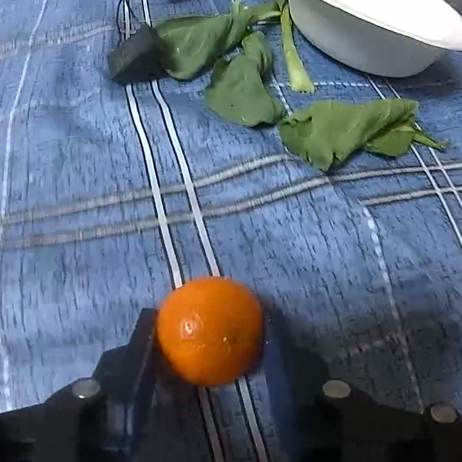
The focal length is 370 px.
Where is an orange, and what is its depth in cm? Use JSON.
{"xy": [206, 323], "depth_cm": 10.0}
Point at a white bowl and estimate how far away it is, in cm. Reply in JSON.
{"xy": [388, 33], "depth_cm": 16.2}
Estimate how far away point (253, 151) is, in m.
0.158
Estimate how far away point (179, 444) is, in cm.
10.6
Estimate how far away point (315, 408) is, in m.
0.072
